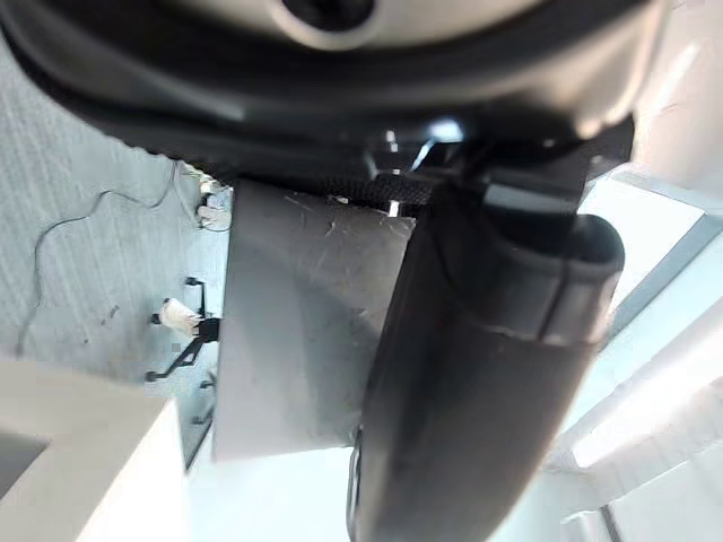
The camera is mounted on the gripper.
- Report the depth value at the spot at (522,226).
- Its depth is about 4.9 cm.
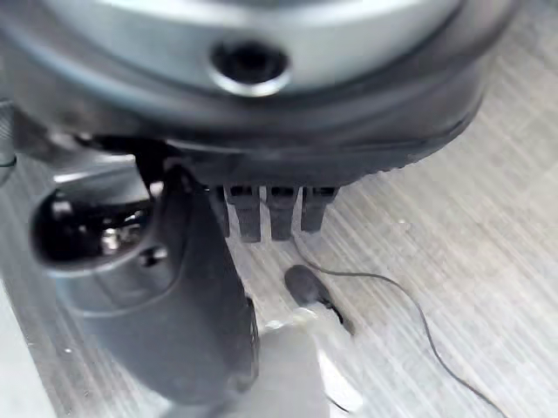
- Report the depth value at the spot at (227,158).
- Its depth is about 6.3 cm.
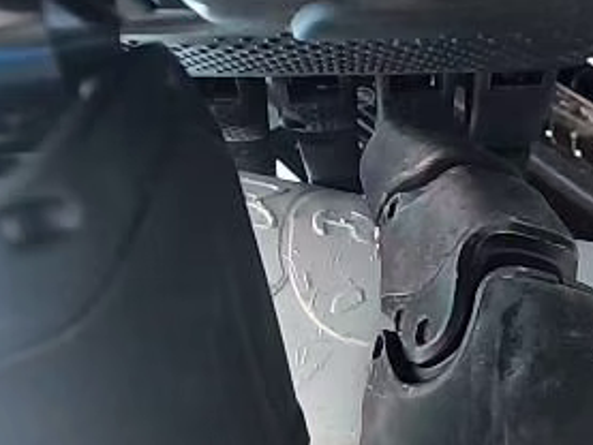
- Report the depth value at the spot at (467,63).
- Its depth is about 7.6 cm.
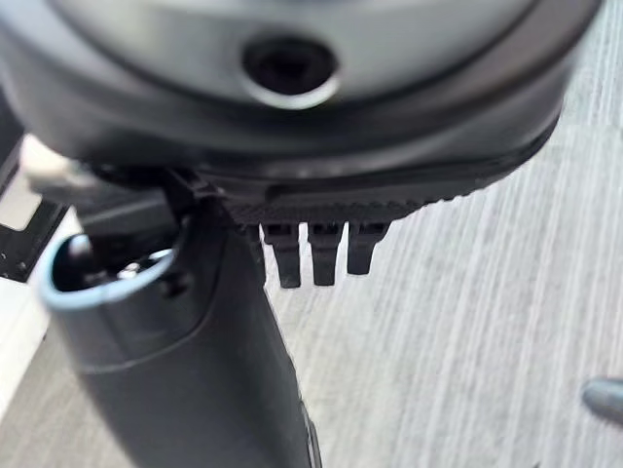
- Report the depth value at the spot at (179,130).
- Its depth is about 4.7 cm.
